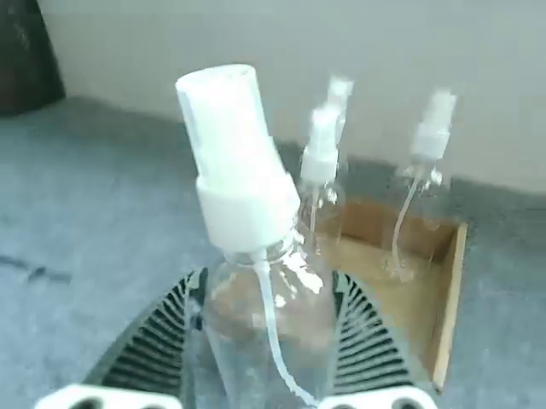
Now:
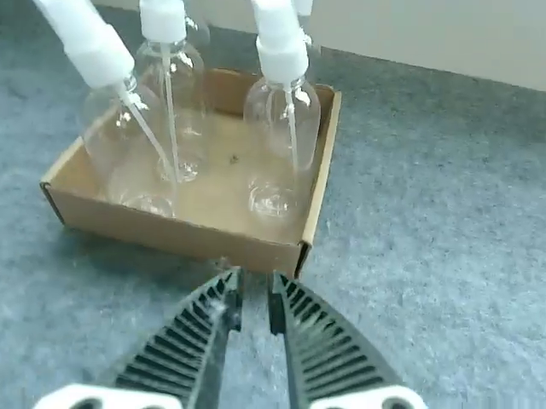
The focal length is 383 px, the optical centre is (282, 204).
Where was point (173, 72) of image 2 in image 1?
[320, 207]
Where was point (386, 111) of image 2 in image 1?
[510, 246]
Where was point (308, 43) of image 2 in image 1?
[438, 182]
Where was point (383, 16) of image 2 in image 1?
[505, 154]
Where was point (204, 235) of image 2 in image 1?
hidden
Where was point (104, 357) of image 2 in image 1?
out of view
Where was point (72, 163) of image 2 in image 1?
hidden
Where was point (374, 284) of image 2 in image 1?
out of view
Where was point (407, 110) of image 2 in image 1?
[534, 247]
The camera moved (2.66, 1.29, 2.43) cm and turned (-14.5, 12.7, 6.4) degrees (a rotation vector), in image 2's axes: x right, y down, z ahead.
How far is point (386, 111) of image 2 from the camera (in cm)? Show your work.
Same point in image 1: (510, 246)
Lens distortion: small
Corrected for the turn = (510, 246) rotated by (14.5, -12.7, -6.4) degrees = (406, 130)
Disparity in x = 406 − 386 = 20 px
Pixels from centre = 406 − 282 = 124 px
Depth = (focal length × move right − pixels from centre × move ahead) / disparity = (383 × 2.66 − 124 × 2.43) / 20 = (1018.78 − 301.32) / 20 = 717.46 / 20 = 35.9 cm
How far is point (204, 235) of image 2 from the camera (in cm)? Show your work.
Same point in image 1: hidden, so can't triangulate
Estimated depth ≈ 21.2 cm
